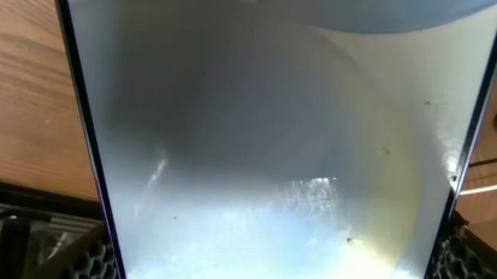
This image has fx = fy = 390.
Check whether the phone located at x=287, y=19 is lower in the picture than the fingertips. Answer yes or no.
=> no
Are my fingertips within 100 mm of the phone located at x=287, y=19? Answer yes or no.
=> yes
